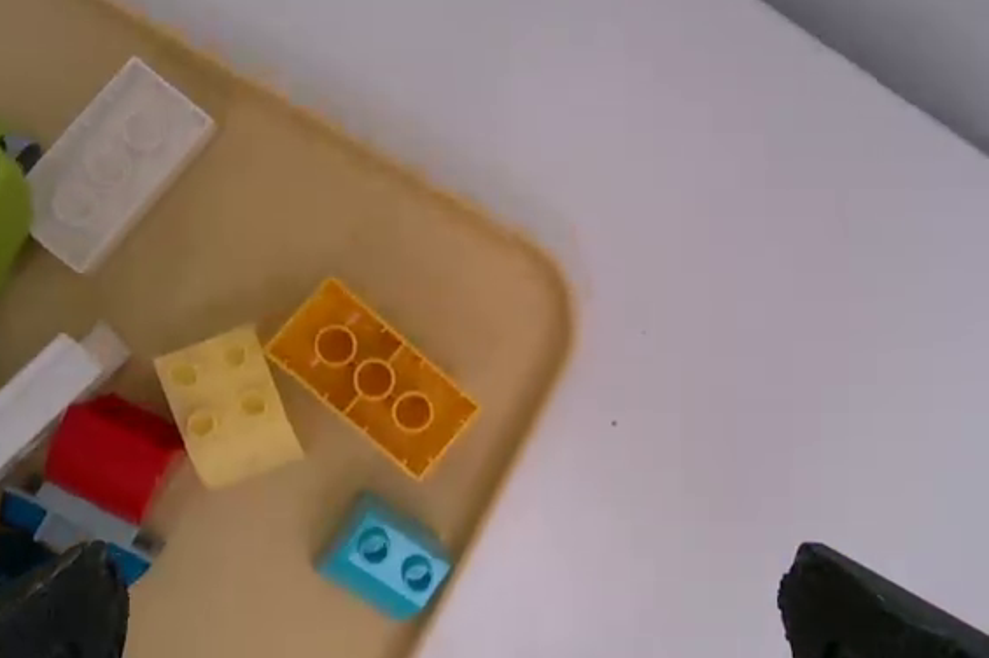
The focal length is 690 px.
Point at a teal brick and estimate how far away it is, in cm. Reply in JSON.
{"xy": [387, 557], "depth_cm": 21.0}
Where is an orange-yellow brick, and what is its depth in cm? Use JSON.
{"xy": [373, 380], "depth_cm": 22.0}
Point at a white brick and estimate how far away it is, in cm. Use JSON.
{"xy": [119, 167], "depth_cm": 21.8}
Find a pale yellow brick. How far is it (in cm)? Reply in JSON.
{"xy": [230, 406], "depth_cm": 21.3}
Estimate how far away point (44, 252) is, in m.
0.22
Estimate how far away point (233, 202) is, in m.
0.23
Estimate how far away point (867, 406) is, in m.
0.27
